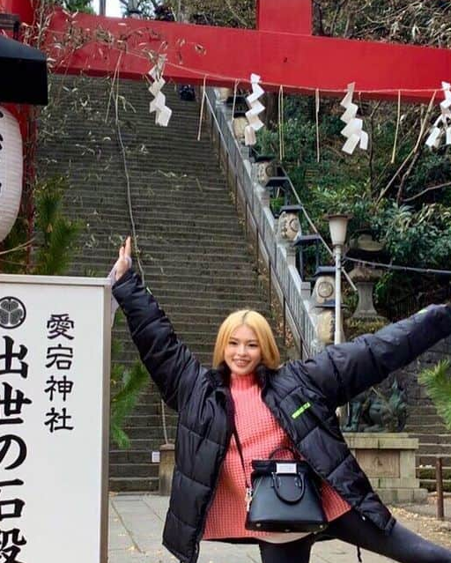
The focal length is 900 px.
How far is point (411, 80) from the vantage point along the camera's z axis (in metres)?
7.58

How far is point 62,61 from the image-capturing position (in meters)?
6.67

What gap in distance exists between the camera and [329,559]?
8.35 m

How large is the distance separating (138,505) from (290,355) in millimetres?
4843

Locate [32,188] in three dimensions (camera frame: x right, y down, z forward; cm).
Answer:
(-133, -64, 624)

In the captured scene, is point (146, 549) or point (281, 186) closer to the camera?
point (146, 549)

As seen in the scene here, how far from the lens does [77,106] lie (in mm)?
7711

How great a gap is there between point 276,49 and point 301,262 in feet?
28.6

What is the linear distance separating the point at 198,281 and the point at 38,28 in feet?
32.9

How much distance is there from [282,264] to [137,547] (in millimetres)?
8111

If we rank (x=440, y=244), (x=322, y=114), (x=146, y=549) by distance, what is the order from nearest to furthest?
(x=146, y=549) < (x=440, y=244) < (x=322, y=114)

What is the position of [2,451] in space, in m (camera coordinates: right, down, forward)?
(-0.82, 0.63, 3.31)

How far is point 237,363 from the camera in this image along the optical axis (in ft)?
11.5

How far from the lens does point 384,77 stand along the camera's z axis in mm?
7541

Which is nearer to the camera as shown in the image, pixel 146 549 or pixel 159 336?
pixel 159 336

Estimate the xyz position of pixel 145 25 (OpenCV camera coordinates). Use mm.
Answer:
(-615, -1985, 7036)

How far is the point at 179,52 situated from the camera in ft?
23.3

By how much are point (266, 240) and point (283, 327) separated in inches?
82.0

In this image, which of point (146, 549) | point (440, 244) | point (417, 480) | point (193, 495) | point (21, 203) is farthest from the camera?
point (440, 244)

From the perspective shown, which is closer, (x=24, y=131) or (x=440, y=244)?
(x=24, y=131)

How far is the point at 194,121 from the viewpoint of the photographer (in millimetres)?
23305

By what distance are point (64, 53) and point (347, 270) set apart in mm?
10222

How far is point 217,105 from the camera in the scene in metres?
22.1
